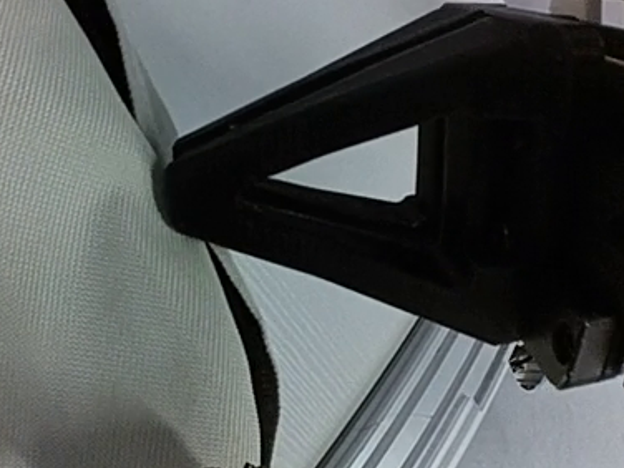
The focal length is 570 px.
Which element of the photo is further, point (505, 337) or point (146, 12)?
point (146, 12)

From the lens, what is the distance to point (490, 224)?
109 millimetres

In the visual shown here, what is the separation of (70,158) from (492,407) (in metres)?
0.398

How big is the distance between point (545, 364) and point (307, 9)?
0.286m

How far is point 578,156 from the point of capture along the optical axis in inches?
3.72

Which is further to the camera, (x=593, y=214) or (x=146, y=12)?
(x=146, y=12)

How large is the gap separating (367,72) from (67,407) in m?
0.084

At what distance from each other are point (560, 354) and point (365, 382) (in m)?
0.241

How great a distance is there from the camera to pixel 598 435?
1.840 feet

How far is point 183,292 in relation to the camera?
0.357 feet

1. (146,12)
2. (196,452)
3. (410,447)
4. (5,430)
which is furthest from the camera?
(410,447)

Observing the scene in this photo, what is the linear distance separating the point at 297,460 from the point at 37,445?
229 mm

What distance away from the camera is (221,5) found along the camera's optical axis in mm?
294

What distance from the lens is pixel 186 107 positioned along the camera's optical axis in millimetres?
273

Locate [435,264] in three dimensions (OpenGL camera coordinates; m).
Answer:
(0.026, -0.006, -0.115)

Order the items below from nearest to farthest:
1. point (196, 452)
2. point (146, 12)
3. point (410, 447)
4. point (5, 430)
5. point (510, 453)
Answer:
1. point (5, 430)
2. point (196, 452)
3. point (146, 12)
4. point (410, 447)
5. point (510, 453)

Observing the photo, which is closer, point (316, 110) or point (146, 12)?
point (316, 110)

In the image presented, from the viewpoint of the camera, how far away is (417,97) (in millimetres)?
95

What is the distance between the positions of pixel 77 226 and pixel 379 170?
0.927 feet

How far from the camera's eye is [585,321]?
3.80 inches

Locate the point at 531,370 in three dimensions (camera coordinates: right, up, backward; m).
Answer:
(0.190, -0.117, -0.453)

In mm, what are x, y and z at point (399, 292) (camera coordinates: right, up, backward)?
(18, -12, -112)

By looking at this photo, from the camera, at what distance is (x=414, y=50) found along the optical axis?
10.1cm
